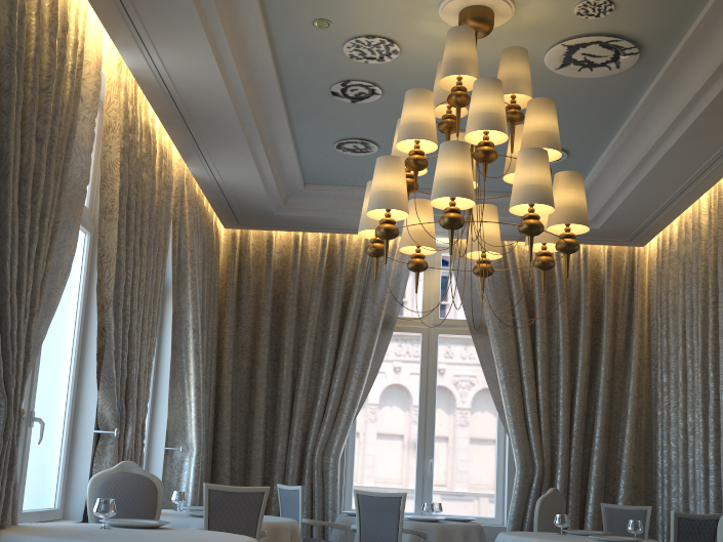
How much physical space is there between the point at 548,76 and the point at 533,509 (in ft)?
16.6

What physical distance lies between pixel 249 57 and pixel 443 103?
1657 millimetres

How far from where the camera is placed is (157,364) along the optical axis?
30.8 ft

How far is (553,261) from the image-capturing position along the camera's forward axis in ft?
19.7

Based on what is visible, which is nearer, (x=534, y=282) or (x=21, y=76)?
(x=21, y=76)

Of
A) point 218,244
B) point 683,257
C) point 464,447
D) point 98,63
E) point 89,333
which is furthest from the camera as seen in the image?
point 464,447

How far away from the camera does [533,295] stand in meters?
10.9

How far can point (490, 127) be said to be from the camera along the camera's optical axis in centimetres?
535

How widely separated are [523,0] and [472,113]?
3.59 ft

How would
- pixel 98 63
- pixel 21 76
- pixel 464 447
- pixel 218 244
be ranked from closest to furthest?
pixel 21 76 < pixel 98 63 < pixel 218 244 < pixel 464 447

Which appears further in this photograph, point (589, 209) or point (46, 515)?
point (589, 209)

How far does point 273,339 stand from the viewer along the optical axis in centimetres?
1078

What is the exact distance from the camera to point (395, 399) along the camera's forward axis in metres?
17.2

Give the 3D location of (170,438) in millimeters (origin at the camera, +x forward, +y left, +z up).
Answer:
(9225, 1960, -1717)

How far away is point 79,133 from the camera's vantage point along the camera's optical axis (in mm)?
6098

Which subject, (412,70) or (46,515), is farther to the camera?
(412,70)

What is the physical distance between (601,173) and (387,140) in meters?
2.17

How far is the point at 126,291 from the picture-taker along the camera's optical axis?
276 inches

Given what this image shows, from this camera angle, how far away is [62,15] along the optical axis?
5.63 m

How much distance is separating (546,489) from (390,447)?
7173 millimetres

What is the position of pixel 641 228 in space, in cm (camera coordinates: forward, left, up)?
(1005, -305, 45)

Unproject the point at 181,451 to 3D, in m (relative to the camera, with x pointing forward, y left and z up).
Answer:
(9.18, 1.85, -1.85)

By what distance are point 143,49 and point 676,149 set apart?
4.40 metres
